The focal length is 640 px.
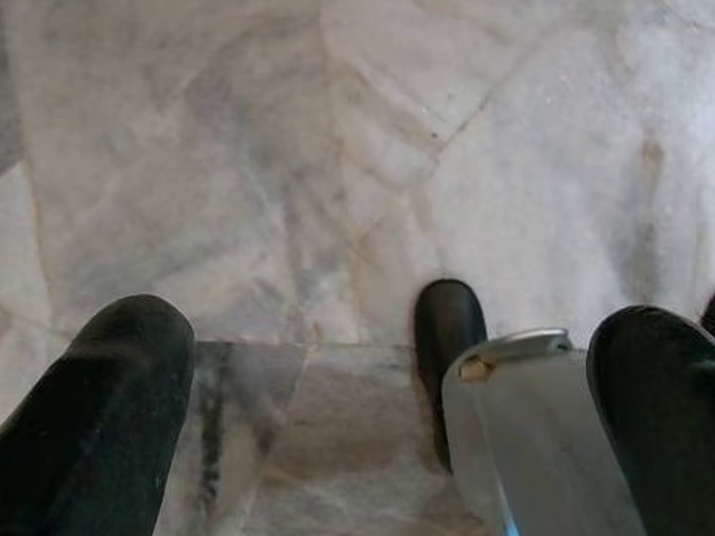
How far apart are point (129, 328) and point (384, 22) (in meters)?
0.588

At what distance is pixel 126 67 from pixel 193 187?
135mm

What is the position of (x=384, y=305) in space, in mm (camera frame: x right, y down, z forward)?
(27, 38, 630)

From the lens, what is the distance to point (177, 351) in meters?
0.092

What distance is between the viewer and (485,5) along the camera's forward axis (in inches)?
24.19

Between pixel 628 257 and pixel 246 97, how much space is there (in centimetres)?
40.6

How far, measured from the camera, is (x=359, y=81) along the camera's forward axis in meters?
0.621

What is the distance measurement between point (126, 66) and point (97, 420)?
636mm

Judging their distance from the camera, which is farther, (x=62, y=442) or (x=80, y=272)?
(x=80, y=272)

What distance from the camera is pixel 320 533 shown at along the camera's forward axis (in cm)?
64.4

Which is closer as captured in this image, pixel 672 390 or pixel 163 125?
pixel 672 390

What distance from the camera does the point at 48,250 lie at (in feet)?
2.120

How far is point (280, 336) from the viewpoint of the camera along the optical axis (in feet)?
2.085

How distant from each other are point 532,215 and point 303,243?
22.6cm

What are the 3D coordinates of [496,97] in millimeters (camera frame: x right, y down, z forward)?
(134, -165, 618)

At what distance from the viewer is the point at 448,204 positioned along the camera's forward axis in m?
0.624

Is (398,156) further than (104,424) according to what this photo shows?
Yes

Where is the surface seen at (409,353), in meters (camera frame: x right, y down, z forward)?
(0.052, 0.086, 0.630)

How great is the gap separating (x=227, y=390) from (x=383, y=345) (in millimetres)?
165

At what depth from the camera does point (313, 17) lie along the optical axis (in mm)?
619

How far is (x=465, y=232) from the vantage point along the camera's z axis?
0.625m
